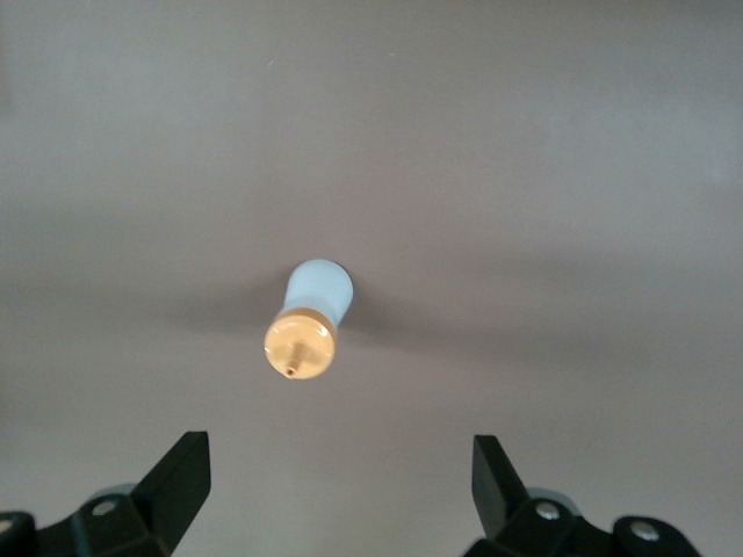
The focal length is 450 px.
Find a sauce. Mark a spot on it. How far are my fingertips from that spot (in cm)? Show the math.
Where the fingertips would meet: pixel (344, 443), depth ≈ 16.4 cm
Sauce: pixel (310, 313), depth ≈ 34.9 cm
Ahead = object depth - fingertip depth = 34.9 - 16.4 = 18.5 cm
Right of the fingertips ≈ -3.9 cm
Down from the fingertips ≈ -3.4 cm
Total distance = √(ahead² + right² + down²) = √(18.5² + (-3.9)² + (-3.4)²) = 19.2 cm
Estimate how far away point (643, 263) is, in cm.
49.0
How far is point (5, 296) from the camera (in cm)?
49.5
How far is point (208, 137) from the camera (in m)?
0.452
